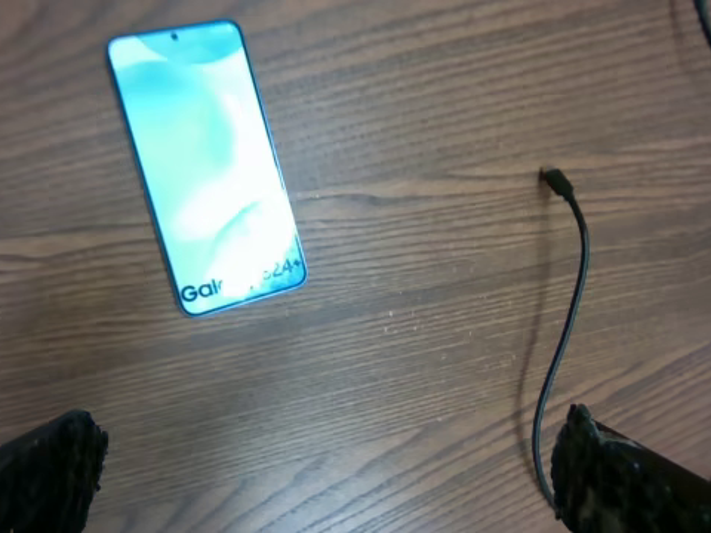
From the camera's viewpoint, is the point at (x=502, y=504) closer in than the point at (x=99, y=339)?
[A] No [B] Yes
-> [A]
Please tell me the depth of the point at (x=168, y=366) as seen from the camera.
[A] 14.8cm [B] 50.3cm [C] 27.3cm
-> [C]
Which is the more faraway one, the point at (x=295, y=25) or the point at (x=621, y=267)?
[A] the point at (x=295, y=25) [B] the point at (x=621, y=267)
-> [B]
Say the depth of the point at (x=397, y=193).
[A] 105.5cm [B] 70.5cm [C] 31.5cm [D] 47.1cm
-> [C]
